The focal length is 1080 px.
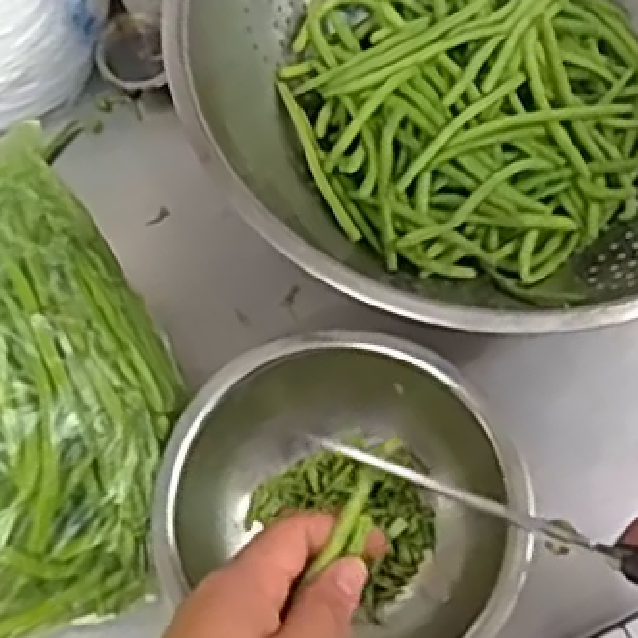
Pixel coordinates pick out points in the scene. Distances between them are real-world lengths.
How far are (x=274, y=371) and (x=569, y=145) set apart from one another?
0.204 meters

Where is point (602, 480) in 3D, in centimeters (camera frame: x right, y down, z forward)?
(15.4, 8.7, 59.3)

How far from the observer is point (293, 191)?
58.8cm

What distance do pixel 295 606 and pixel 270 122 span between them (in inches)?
11.31

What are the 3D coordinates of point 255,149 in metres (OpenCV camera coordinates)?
(-0.034, -0.092, 0.576)

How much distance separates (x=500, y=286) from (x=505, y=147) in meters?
0.080

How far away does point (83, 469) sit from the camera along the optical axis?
0.504 m

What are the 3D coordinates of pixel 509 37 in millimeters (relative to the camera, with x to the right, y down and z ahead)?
(108, -160, 602)

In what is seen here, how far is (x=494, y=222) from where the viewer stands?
0.587 m

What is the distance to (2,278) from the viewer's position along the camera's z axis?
0.515m

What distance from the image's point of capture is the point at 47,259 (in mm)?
524

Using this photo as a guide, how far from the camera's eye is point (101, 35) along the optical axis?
0.666 metres

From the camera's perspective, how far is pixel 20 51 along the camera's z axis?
0.601 metres

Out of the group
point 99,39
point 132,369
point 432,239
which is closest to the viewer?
point 132,369

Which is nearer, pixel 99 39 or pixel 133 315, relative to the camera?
pixel 133 315

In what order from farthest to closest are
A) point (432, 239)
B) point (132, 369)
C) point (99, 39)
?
point (99, 39) > point (432, 239) > point (132, 369)

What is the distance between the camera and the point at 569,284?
0.579 metres

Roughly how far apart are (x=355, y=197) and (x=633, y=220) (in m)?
0.156

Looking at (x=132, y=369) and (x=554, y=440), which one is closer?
(x=132, y=369)

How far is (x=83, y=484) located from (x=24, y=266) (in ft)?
0.353

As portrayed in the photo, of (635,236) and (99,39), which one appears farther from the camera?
(99,39)

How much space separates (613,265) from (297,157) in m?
0.185

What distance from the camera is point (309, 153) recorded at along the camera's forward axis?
24.04 inches
